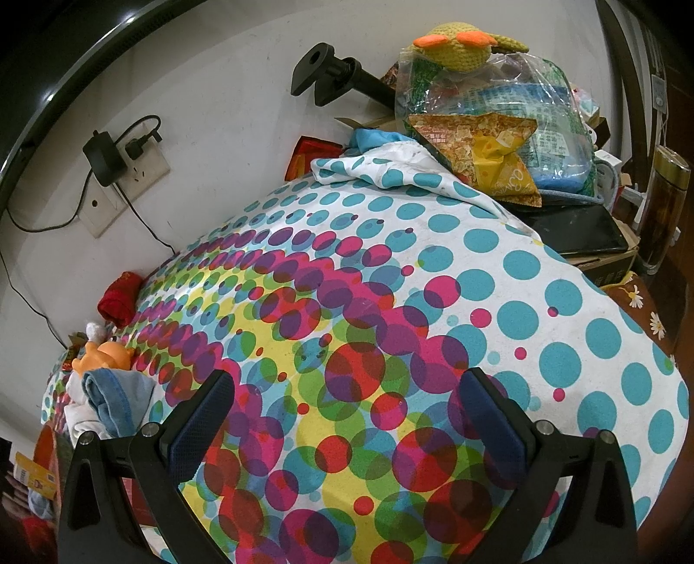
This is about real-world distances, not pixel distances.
Between the spot at (372, 484) and the spot at (504, 432), how far is it? Tell me briefly.
Answer:
2.5 inches or so.
distance camera the spot at (372, 484)
Tell me briefly.
Answer:
3.8 inches.
Is the spot at (169, 158) farther from the camera than the spot at (361, 100)?
Answer:
No.
What is the depth value of the spot at (358, 174)? Tell me briefly.
Answer:
9.9 inches.
How far does the camera sit from the spot at (272, 484)? Tell me briefly.
Answer:
Approximately 4.3 inches.
Guess how far the spot at (504, 432) is from the lens. Tell me briefly.
Answer:
About 2.6 inches from the camera.
